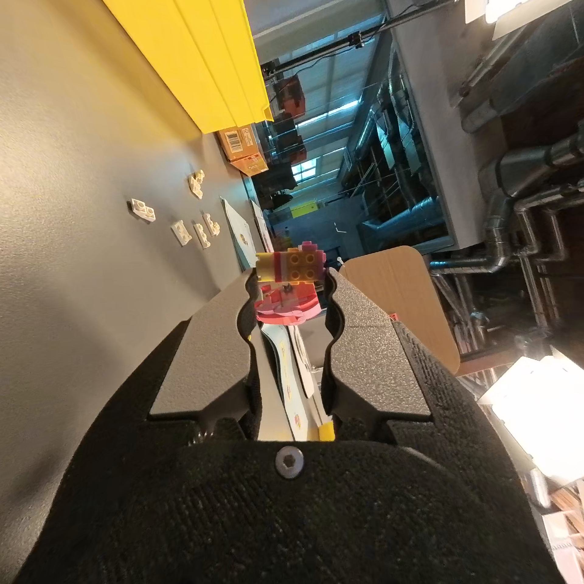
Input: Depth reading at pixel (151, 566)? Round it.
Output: 4 centimetres.
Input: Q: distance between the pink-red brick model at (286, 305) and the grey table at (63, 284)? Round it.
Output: 15 centimetres.
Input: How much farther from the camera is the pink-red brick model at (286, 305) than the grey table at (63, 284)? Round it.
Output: 13 centimetres.
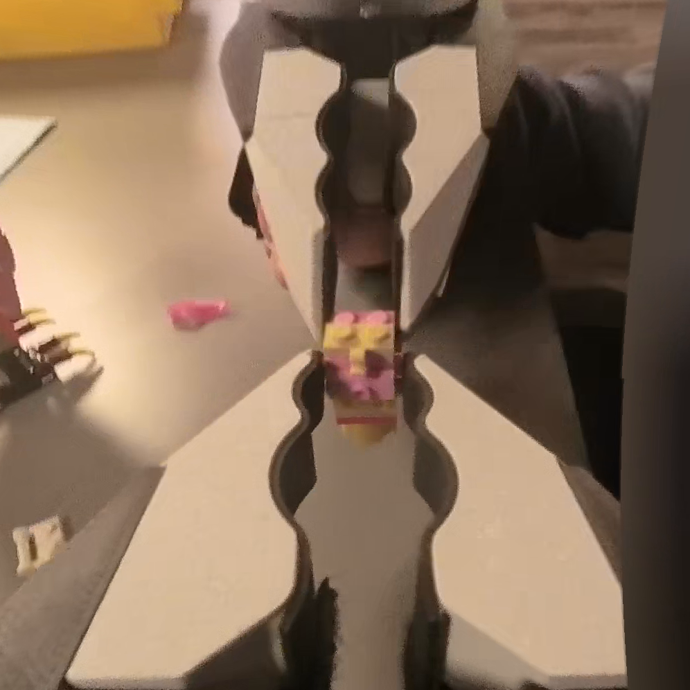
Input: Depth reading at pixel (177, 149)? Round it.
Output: 38 centimetres.
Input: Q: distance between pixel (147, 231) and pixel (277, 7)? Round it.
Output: 15 centimetres.
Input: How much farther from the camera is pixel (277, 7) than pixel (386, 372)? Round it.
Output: 7 centimetres.
